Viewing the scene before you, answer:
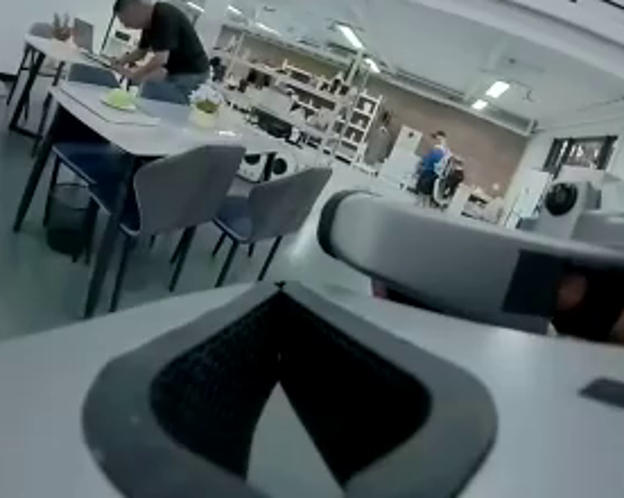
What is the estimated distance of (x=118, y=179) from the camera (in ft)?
4.367

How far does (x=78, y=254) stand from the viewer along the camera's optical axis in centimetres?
145.7

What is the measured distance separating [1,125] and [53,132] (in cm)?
152.8

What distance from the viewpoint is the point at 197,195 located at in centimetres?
119.9

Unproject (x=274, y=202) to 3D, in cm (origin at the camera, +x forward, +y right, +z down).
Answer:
(144.4, -15.6, -19.1)

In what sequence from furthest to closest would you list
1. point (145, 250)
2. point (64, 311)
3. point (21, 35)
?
point (21, 35) > point (145, 250) > point (64, 311)

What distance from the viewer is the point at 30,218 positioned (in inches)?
57.73

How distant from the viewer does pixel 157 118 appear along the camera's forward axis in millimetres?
1264

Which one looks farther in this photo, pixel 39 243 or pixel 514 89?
pixel 514 89

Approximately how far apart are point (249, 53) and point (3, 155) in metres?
3.287

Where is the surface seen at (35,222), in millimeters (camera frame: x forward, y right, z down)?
(1463, -1396, -30)

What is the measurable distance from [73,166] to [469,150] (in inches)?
257.22

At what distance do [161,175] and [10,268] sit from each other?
88.8cm

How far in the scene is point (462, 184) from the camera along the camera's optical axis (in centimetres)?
641.8

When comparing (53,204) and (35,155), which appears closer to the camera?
(53,204)

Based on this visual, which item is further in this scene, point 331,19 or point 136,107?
point 331,19

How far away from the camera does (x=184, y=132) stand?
1.281 metres

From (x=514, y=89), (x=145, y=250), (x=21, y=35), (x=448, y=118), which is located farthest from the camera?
(x=448, y=118)

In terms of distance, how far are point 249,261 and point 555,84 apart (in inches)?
183.73

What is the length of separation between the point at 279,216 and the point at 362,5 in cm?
395.7

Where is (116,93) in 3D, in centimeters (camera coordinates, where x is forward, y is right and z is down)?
(111.9, -78.2, -56.8)

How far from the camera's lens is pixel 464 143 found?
6.138 meters

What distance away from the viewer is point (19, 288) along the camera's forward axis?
1.155 meters
